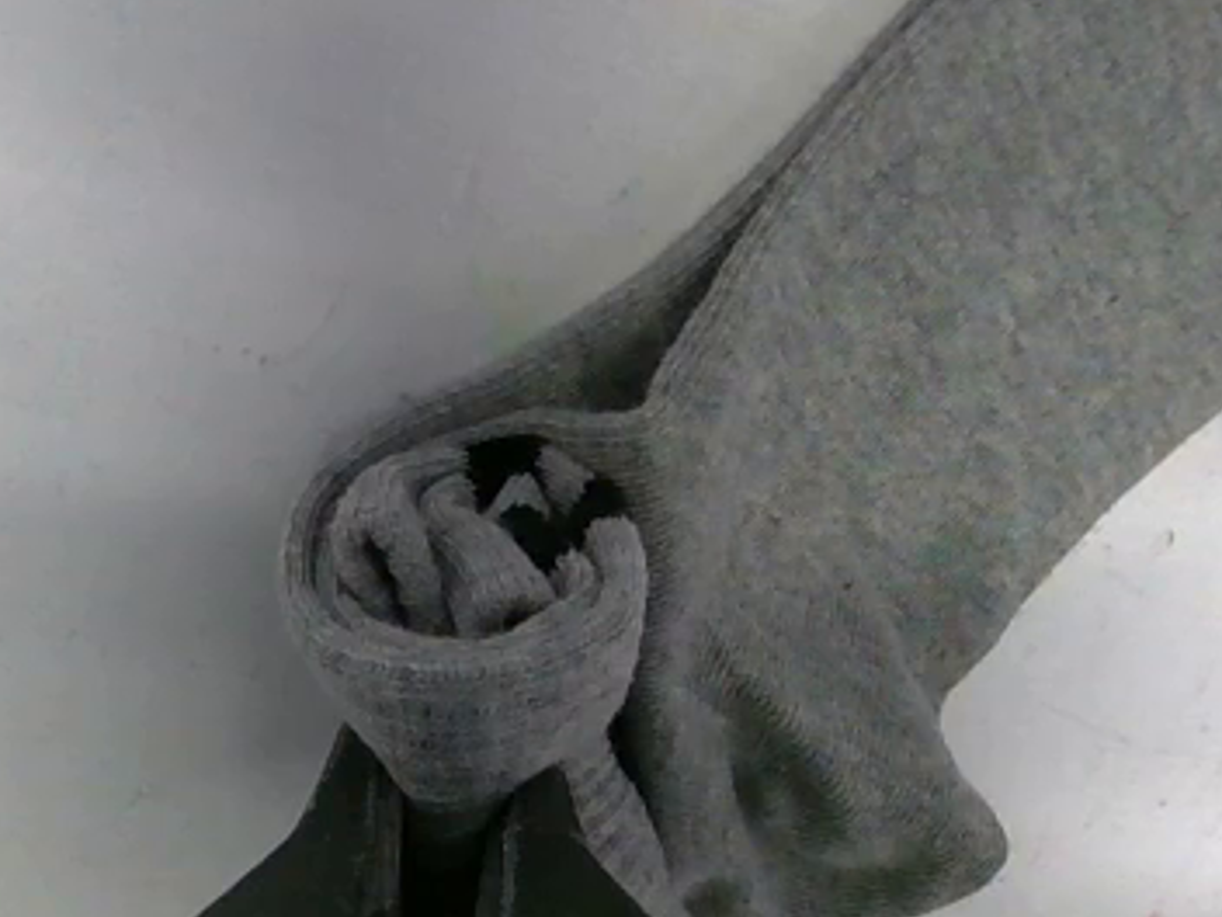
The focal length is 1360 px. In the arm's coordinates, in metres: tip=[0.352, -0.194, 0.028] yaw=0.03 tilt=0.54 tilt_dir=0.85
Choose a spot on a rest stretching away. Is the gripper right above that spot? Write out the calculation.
Rest stretching away: pixel (1084, 244)
Spot straight below the gripper: (416, 675)
Gap right in the image ≈ 0.083 m
Gap up in the image ≈ 0.047 m
Image right, in the arm's axes = (cos(yaw), sin(yaw)) = (cos(0.03), sin(0.03)) = (1.000, 0.030)
Image up, in the arm's axes = (-sin(yaw), cos(yaw)) = (-0.030, 1.000)
Move = gap right × image right + gap up × image up = 0.083 × (1.000, 0.030) + 0.047 × (-0.030, 1.000) = (0.082, 0.049) m
Goal = tip + move = (0.352, -0.194) + (0.082, 0.049) = (0.434, -0.145) m
Distance to move = √(0.082² + 0.049²) = 0.096 m
Lined up (within 0.02 m)? 0.096 ≥ 0.02, so no
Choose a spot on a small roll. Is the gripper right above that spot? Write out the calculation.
Small roll: pixel (470, 592)
Spot straight below the gripper: (416, 675)
Gap right in the image ≈ 0.000 m
Gap up in the image ≈ 0.022 m
Image right, in the arm's axes = (cos(yaw), sin(yaw)) = (cos(0.03), sin(0.03)) = (1.000, 0.030)
Image up, in the arm's axes = (-sin(yaw), cos(yaw)) = (-0.030, 1.000)
Move = gap right × image right + gap up × image up = 0.000 × (1.000, 0.030) + 0.022 × (-0.030, 1.000) = (-0.001, 0.022) m
Goal = tip + move = (0.352, -0.194) + (-0.001, 0.022) = (0.351, -0.172) m
Distance to move = √((-0.001)² + 0.022²) = 0.022 m
Lined up (within 0.02 m)? 0.022 ≥ 0.02, so no
